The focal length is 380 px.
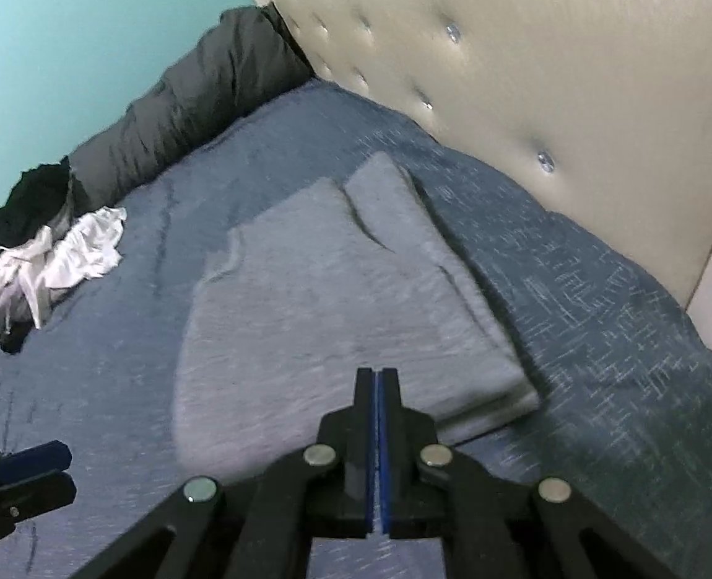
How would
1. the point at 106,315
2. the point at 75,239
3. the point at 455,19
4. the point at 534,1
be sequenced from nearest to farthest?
the point at 534,1
the point at 455,19
the point at 106,315
the point at 75,239

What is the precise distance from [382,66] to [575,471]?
1.569 feet

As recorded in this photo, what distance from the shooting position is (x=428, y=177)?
374mm

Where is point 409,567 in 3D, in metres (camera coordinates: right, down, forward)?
(0.026, 0.147, 0.159)

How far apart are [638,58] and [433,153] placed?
0.279m

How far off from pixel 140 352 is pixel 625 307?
489mm

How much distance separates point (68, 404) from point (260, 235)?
0.380 metres

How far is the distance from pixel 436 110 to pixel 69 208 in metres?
0.853

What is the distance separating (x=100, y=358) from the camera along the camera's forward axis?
1.433 ft

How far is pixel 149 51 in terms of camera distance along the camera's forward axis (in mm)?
841

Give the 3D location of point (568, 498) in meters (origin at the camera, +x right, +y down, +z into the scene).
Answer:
(0.043, 0.044, 0.061)

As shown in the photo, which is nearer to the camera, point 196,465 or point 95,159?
point 196,465

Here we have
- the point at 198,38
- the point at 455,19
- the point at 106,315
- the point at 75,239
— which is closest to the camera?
the point at 455,19

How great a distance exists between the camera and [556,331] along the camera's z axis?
209 millimetres

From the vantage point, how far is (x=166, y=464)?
0.924 feet

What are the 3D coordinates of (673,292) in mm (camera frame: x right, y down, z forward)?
(210, 3, 187)

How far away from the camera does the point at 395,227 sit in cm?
28.5

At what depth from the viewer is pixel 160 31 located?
0.808 m

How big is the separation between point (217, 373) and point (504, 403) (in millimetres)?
188

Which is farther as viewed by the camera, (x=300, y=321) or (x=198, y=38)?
(x=198, y=38)

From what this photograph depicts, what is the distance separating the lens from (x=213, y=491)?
68 millimetres

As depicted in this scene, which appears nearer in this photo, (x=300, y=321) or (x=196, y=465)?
(x=196, y=465)

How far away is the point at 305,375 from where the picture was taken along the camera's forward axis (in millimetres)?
216
